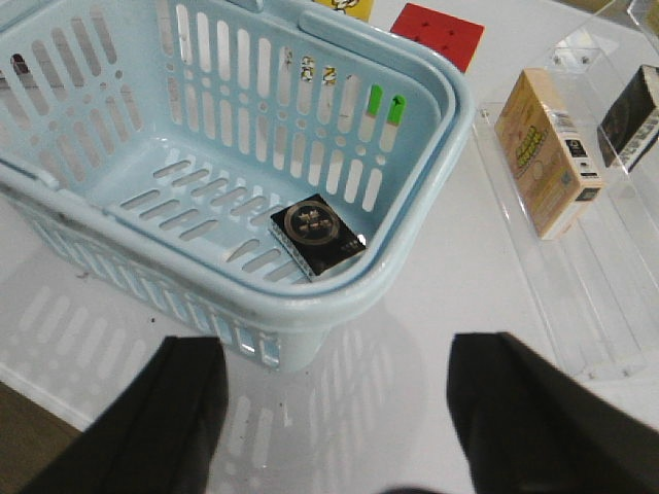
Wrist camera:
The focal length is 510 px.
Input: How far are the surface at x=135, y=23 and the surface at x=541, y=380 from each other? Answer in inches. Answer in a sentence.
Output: From the surface at x=135, y=23 to the surface at x=541, y=380 it is 17.0 inches.
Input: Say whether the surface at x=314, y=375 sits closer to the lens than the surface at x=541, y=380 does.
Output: No.
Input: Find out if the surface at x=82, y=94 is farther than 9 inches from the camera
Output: Yes.
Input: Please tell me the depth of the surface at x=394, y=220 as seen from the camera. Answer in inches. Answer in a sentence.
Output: In camera coordinates, the surface at x=394, y=220 has a depth of 10.5 inches.
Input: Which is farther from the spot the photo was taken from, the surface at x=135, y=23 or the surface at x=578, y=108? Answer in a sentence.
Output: Between the surface at x=578, y=108 and the surface at x=135, y=23, the one that lies farther from the camera is the surface at x=578, y=108.
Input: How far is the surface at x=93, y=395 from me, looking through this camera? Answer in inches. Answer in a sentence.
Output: The estimated depth of the surface at x=93, y=395 from the camera is 15.0 inches.
